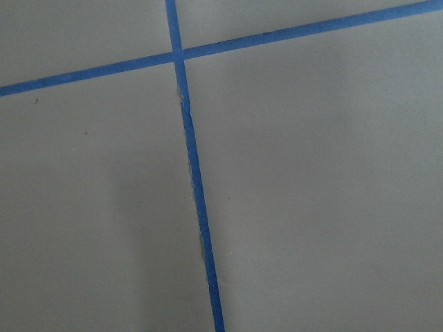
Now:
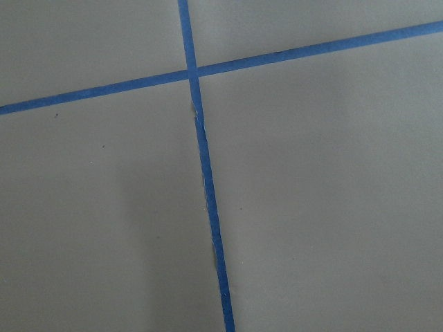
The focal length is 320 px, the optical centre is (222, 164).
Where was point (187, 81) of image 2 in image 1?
[172, 64]
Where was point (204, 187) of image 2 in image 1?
[191, 175]
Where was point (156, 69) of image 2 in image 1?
[140, 51]
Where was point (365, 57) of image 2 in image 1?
[359, 37]
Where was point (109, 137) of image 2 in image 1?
[91, 123]
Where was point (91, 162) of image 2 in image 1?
[72, 150]
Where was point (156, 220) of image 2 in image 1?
[142, 210]
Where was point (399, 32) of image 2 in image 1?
[394, 11]
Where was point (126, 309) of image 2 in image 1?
[111, 301]
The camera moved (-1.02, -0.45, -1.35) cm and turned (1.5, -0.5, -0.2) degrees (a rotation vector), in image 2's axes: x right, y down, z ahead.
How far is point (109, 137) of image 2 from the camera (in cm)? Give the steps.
In image 1: (91, 123)
Lens distortion: small
With the camera's turn undone = (91, 123) rotated by (-1.5, 0.5, 0.2) degrees = (95, 131)
Parallax in x = 95 - 109 = -14 px
Pixels from centre = 95 - 222 = -127 px
Depth = (focal length * move right - pixels from centre * move ahead) / parallax = (320 * (-1.02) - (-127) * (-1.35)) / (-14) = (-326.4 - 171.45) / (-14) = -497.85 / (-14) = 35.6 cm
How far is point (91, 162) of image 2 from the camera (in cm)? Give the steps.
In image 1: (72, 150)
Lens distortion: small
With the camera's turn undone = (72, 150) rotated by (-1.5, 0.5, 0.2) degrees = (76, 158)
Parallax in x = 76 - 91 = -15 px
Pixels from centre = 76 - 222 = -146 px
Depth = (focal length * move right - pixels from centre * move ahead) / parallax = (320 * (-1.02) - (-146) * (-1.35)) / (-15) = (-326.4 - 197.1) / (-15) = -523.5 / (-15) = 34.9 cm
